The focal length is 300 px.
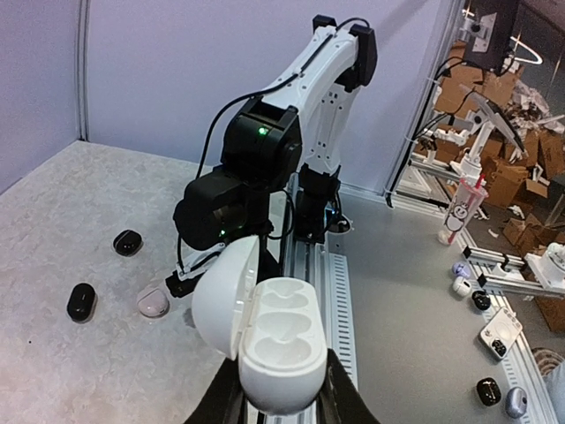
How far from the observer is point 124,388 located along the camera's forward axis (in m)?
0.305

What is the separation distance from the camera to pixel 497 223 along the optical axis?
9.228ft

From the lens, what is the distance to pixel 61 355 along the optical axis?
307mm

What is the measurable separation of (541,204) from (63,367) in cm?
503.2

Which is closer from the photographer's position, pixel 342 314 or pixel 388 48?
pixel 342 314

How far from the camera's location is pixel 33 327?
1.054 feet

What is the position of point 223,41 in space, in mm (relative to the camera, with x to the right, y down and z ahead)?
(-149, -436, 700)

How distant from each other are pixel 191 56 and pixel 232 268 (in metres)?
0.804

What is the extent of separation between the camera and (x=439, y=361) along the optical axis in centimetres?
42.9

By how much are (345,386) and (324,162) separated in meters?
0.539

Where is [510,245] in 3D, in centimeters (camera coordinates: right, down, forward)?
(240.5, 38.9, 248.7)

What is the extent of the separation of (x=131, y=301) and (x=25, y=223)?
331mm

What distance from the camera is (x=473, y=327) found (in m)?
0.504

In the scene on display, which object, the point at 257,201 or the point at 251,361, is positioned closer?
the point at 251,361

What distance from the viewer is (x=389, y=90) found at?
729 mm

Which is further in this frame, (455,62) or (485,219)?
(485,219)

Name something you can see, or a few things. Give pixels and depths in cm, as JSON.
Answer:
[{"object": "white charging case", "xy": [282, 344], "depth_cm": 7.2}]

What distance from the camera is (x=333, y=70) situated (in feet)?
1.194
